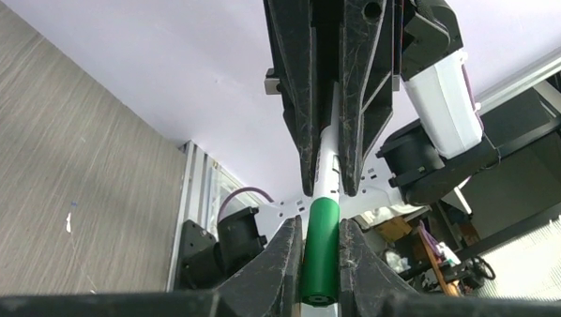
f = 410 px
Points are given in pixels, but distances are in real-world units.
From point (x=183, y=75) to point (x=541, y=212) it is 4330 mm.
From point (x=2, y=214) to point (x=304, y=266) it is 435 mm.
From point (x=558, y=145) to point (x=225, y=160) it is 4569 mm.
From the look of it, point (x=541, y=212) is 3906 mm from the camera.
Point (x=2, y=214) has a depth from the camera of 445 mm.
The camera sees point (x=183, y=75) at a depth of 757 mm.
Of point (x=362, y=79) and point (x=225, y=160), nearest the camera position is point (x=362, y=79).
